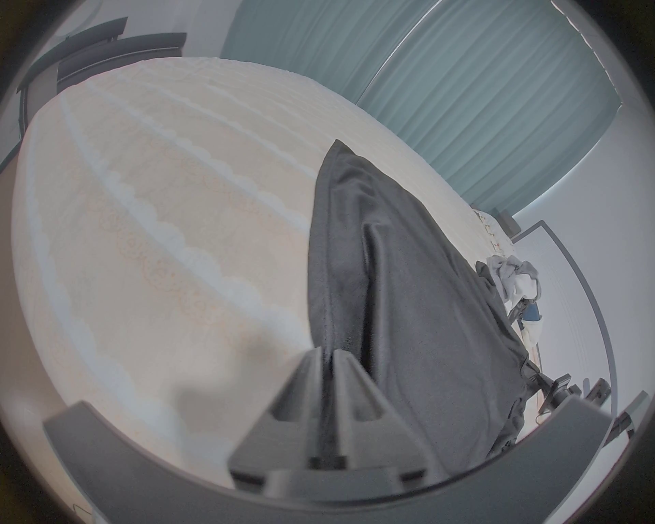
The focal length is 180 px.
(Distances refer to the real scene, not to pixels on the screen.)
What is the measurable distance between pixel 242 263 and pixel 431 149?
1668 mm

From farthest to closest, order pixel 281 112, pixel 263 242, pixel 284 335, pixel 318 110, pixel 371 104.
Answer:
pixel 371 104 → pixel 318 110 → pixel 281 112 → pixel 263 242 → pixel 284 335

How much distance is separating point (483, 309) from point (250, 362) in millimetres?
323

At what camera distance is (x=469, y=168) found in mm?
1113

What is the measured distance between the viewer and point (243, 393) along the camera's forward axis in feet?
0.22

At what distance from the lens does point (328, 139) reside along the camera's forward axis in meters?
0.27

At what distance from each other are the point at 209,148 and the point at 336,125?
0.33 metres

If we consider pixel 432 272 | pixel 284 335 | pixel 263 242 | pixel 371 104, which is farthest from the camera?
pixel 371 104

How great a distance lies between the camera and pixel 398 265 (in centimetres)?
16.1

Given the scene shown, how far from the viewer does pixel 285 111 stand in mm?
260

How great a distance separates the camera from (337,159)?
0.685 feet

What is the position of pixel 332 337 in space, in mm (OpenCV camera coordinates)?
(3, 43, 96)

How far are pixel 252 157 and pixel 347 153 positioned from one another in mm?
141

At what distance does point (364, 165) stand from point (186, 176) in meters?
0.22

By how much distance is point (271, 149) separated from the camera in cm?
17.5

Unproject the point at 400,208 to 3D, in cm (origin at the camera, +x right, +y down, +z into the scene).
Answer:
(9.9, -7.2, 22.2)

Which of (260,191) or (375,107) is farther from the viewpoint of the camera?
(375,107)

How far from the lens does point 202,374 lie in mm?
63

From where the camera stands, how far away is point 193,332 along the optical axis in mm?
70

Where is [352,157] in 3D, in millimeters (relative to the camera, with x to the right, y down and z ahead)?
(36, -145, 223)

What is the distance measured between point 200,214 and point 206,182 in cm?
3.4

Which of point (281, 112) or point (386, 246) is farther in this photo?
point (281, 112)

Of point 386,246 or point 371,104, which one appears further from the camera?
point 371,104
